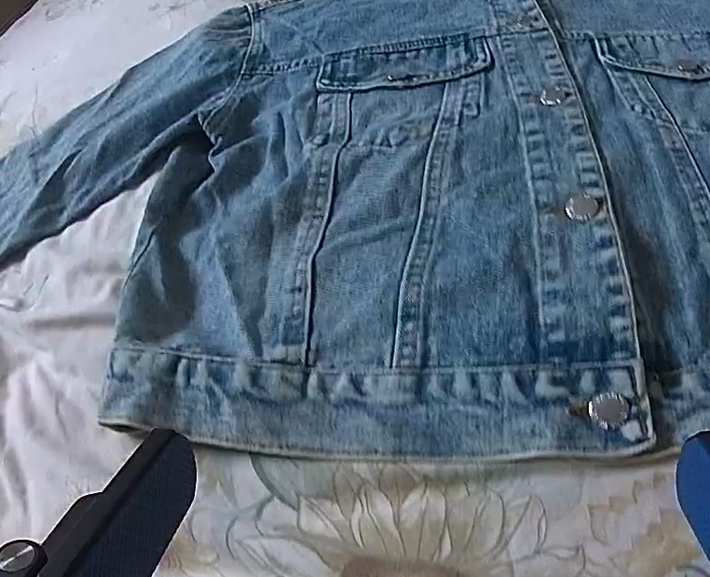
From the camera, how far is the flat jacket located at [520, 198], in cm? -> Approximately 28.5 cm.
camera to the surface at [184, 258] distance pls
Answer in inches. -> About 12.8 in from the camera.
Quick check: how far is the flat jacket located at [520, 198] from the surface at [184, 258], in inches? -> Estimated: 7.5 in.
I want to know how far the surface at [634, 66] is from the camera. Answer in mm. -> About 342 mm.
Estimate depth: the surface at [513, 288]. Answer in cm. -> Approximately 25.1 cm.
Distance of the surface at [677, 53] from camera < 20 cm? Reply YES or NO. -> NO
